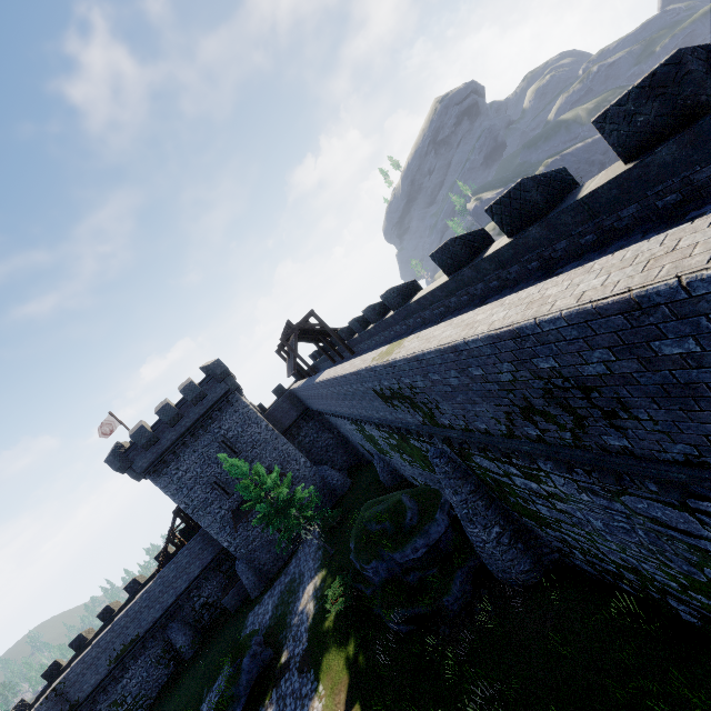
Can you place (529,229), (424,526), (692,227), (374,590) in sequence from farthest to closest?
(374,590)
(424,526)
(529,229)
(692,227)

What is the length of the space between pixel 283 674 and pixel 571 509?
63.4 feet

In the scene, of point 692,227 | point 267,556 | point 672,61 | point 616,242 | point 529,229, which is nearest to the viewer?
point 692,227

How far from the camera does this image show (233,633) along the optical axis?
2758 centimetres

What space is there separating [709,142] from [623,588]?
11.6m

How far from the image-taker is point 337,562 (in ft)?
79.5

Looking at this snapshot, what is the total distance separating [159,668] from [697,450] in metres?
43.5

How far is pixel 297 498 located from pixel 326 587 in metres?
5.78

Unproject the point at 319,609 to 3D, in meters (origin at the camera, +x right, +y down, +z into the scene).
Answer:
(-2.18, 15.33, 21.47)

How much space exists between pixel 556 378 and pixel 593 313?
1.39 m

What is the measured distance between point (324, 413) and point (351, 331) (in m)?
10.9

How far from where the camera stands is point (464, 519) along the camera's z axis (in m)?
13.6

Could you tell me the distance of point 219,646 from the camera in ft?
91.9

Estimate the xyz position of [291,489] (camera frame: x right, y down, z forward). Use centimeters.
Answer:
(-585, 1226, 3256)

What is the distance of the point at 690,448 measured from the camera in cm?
394

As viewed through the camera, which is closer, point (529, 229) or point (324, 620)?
point (529, 229)

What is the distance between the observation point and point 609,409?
4.41 metres

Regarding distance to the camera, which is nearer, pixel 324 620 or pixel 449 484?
pixel 449 484

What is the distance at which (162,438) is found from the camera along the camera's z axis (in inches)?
1175

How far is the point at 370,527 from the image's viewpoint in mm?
18953

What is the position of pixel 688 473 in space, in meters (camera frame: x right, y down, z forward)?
(3.91, 1.39, 4.18)

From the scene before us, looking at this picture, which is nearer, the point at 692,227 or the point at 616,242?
the point at 692,227

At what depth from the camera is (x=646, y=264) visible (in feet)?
10.7
